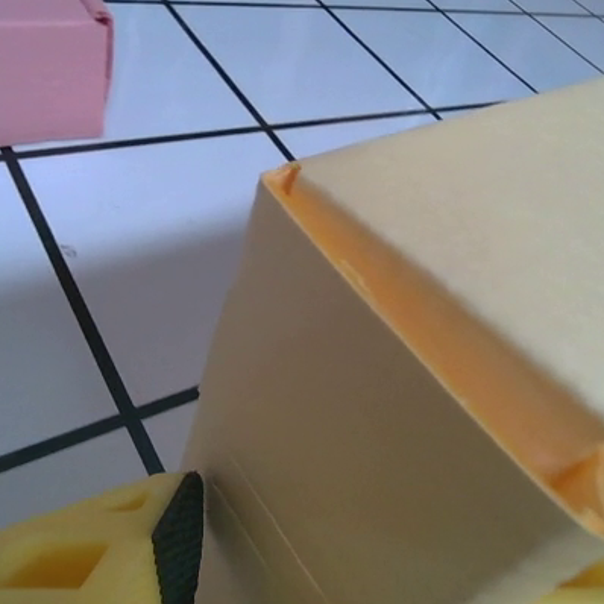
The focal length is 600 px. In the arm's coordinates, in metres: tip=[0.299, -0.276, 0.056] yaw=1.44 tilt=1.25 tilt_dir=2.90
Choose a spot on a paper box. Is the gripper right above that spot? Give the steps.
Paper box: pixel (471, 301)
Going straight down, the gripper lands at: (303, 501)
Gap right in the picture ≈ -0.002 m
Gap up in the picture ≈ -0.004 m
Picture right, in the arm's axes = (cos(yaw), sin(yaw)) = (cos(1.44), sin(1.44)) = (0.130, 0.991)
Picture up, in the arm's axes = (-sin(yaw), cos(yaw)) = (-0.991, 0.130)
Move = gap right * picture right + gap up * picture up = -0.002 * (0.130, 0.991) + (-0.004) * (-0.991, 0.130) = (0.004, -0.003) m
Goal = tip + move = (0.299, -0.276) + (0.004, -0.003) = (0.303, -0.279) m
Length of the move = sqrt(0.004^2 + (-0.003)^2) = 0.005 m
Lined up (within 0.02 m)? 0.005 < 0.02, so yes
